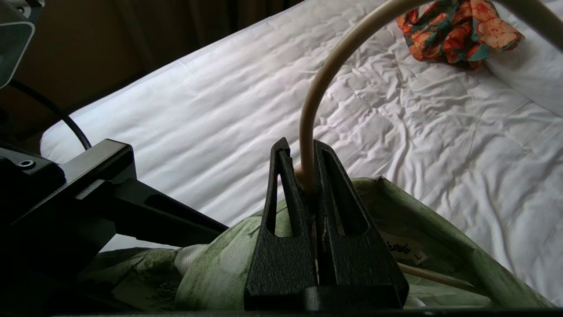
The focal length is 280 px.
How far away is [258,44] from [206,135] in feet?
1.085

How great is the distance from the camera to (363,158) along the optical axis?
62.3 cm

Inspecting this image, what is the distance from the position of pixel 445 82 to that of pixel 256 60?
0.513m

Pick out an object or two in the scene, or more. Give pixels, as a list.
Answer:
- cream hanger (307, 114)

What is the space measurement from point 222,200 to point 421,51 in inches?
26.26

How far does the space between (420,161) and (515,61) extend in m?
0.390

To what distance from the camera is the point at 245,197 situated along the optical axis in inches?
21.94

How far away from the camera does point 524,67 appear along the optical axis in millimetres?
701

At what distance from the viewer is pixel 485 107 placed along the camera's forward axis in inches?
28.08

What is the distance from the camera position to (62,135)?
0.599 metres

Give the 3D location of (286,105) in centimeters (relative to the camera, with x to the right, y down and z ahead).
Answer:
(1.2, -13.1, 68.9)

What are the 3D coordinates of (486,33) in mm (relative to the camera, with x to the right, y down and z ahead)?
(512, -313, 700)

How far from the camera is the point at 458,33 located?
2.395ft

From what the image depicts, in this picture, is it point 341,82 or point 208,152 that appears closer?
point 208,152

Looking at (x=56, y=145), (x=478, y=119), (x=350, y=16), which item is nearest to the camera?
(x=56, y=145)

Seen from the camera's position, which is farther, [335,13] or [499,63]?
[335,13]

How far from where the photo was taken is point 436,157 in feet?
2.070

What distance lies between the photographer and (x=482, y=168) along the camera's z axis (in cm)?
62.0
